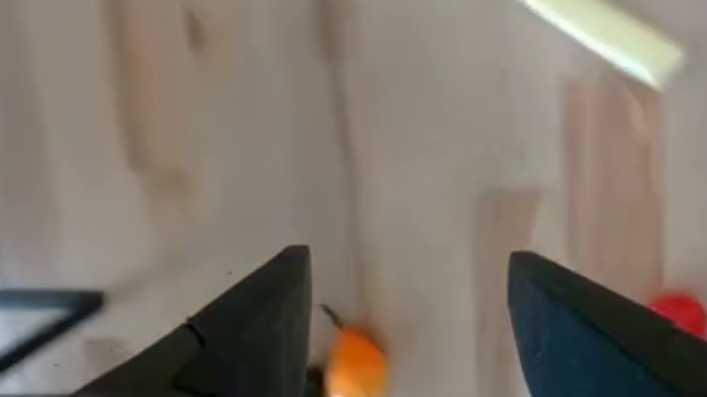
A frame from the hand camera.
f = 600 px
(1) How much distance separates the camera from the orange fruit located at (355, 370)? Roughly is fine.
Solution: 294 millimeters, roughly.
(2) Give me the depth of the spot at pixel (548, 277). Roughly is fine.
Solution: The depth is 92 millimeters.
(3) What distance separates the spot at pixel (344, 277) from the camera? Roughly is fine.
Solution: Around 307 millimeters.
